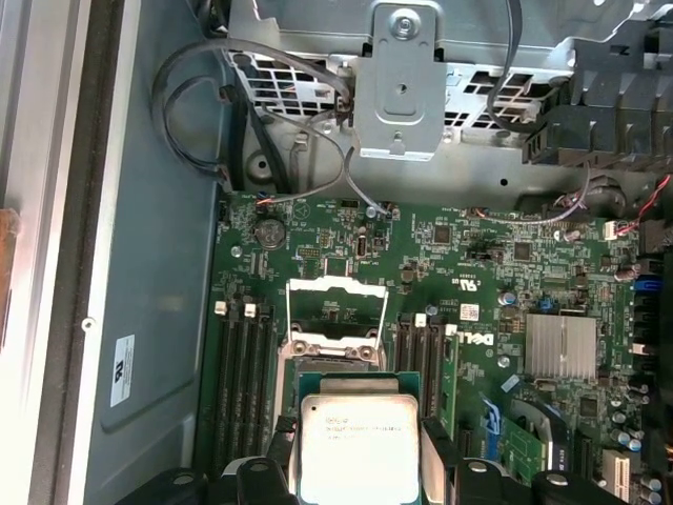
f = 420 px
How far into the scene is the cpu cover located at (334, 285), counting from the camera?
29.7 cm.
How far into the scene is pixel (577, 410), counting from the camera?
28.9 cm.
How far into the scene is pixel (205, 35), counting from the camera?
23.8 cm.
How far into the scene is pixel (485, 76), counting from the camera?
23.7 cm.
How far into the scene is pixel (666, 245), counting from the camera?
27.1 cm.
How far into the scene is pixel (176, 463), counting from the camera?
27.2 cm.
